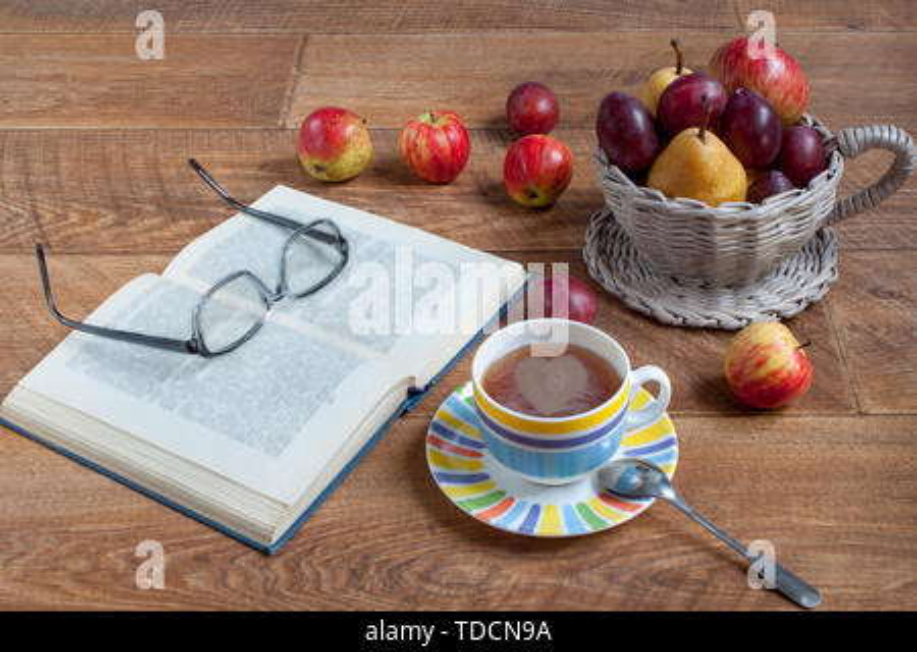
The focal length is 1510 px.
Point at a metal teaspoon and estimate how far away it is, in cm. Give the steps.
Pixel: (663, 487)
Opposite edges: (612, 463), (820, 602)
Span in the image = sqrt((820 - 612)^2 + (602 - 463)^2) = 250 px
Actual span: about 13.4 cm
Distance from the camera = focal length * actual span / span in the image = 1510 * 13.4 / 250 = 80.9 cm
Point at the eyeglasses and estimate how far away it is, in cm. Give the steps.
Pixel: (239, 286)
Opposite edges: (80, 331), (345, 249)
Span in the image = sqrt((345 - 80)^2 + (331 - 249)^2) = 277 px
Actual span: about 17.5 cm
Distance from the camera = focal length * actual span / span in the image = 1510 * 17.5 / 277 = 95.4 cm
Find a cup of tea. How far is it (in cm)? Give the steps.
Pixel: (559, 398)
Opposite edges: (473, 392), (667, 404)
Span in the image = sqrt((667 - 473)^2 + (404 - 392)^2) = 194 px
Actual span: about 10.5 cm
Distance from the camera = focal length * actual span / span in the image = 1510 * 10.5 / 194 = 81.7 cm
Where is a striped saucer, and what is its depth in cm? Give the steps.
Pixel: (524, 496)
Opposite edges: (430, 467), (671, 475)
Span in the image = sqrt((671 - 430)^2 + (475 - 467)^2) = 241 px
Actual span: about 13.1 cm
Distance from the camera = focal length * actual span / span in the image = 1510 * 13.1 / 241 = 82.1 cm
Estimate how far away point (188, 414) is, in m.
0.863
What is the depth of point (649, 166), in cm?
93.1
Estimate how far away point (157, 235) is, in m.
1.051
